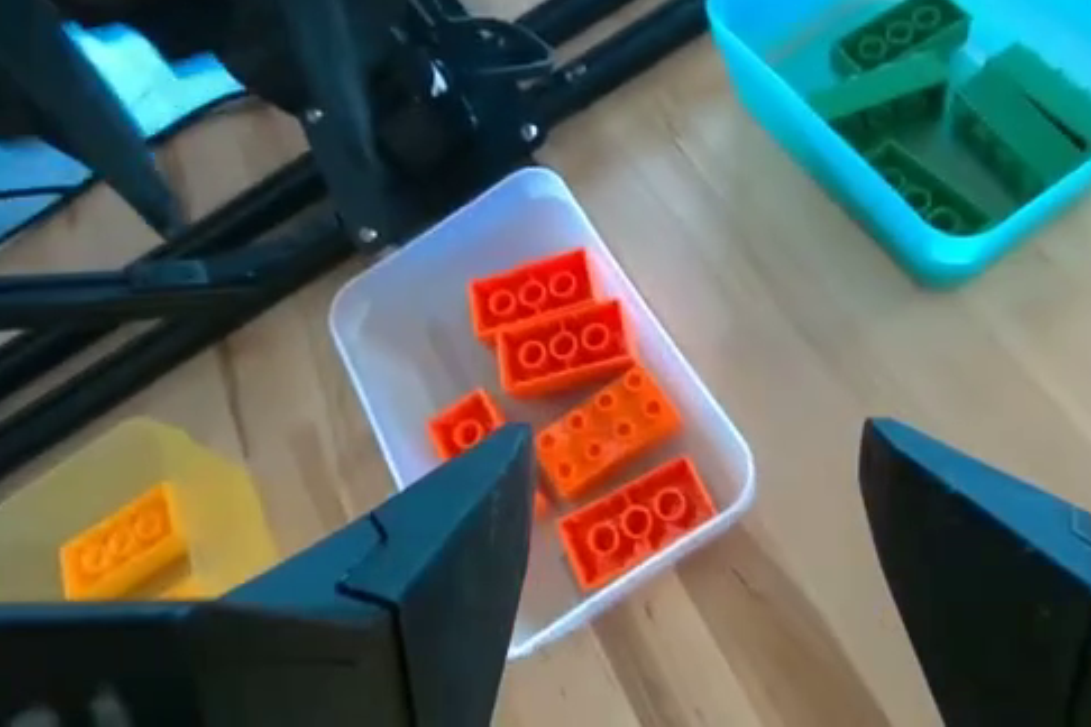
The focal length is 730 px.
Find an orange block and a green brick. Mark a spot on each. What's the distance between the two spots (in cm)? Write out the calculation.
Orange block: at (625, 420), depth: about 32.4 cm
Green brick: at (887, 97), depth: about 34.8 cm
Difference across the image: about 19.7 cm
Depth difference = 34.8 - 32.4 = 2.4 cm
Distance = sqrt(difference across the image^2 + depth difference^2) = sqrt(19.7^2 + 2.4^2) = 19.8 cm
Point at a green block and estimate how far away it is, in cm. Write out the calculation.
Position in the image: (923, 23)
Opposite edges: (842, 73), (959, 8)
Size in pixels = sqrt((959 - 842)^2 + (73 - 8)^2) = 134 px
True size: about 6.7 cm
Distance = focal length * true size / size in pixels = 730 * 6.7 / 134 = 36.5 cm
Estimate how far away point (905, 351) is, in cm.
33.3
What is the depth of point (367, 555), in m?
0.066
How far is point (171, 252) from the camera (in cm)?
43.7
